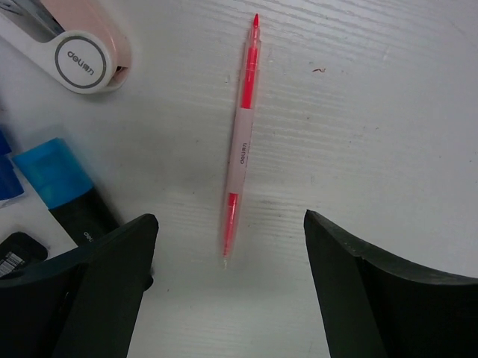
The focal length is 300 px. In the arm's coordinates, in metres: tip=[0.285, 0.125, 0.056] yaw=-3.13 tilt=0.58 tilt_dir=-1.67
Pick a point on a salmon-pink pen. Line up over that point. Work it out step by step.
Salmon-pink pen: at (249, 74)
Where the gripper would land: (228, 198)
Error right in the picture ≈ 0.013 m
Error up in the picture ≈ 0.070 m
Picture right, in the arm's axes = (cos(yaw), sin(yaw)) = (cos(-3.13), sin(-3.13)) = (-1.000, -0.012)
Picture up, in the arm's axes = (-sin(yaw), cos(yaw)) = (0.012, -1.000)
Move = error right × picture right + error up × picture up = 0.013 × (-1.000, -0.012) + 0.070 × (0.012, -1.000) = (-0.012, -0.070) m
New position = tip + move = (0.285, 0.125) + (-0.012, -0.070) = (0.273, 0.055) m
Distance to move = √((-0.012)² + (-0.070)²) = 0.071 m
Lined up before moving (within 0.02 m)? 0.071 ≥ 0.02, so no
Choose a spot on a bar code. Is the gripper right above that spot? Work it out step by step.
Bar code: at (9, 264)
Where the gripper would land: (228, 198)
Error right in the picture ≈ -0.128 m
Error up in the picture ≈ -0.034 m
Picture right, in the arm's axes = (cos(yaw), sin(yaw)) = (cos(-3.13), sin(-3.13)) = (-1.000, -0.012)
Picture up, in the arm's axes = (-sin(yaw), cos(yaw)) = (0.012, -1.000)
Move = error right × picture right + error up × picture up = -0.128 × (-1.000, -0.012) + (-0.034) × (0.012, -1.000) = (0.128, 0.036) m
New position = tip + move = (0.285, 0.125) + (0.128, 0.036) = (0.413, 0.161) m
Distance to move = √(0.128² + 0.036²) = 0.133 m
Lined up (within 0.02 m)? 0.133 ≥ 0.02, so no
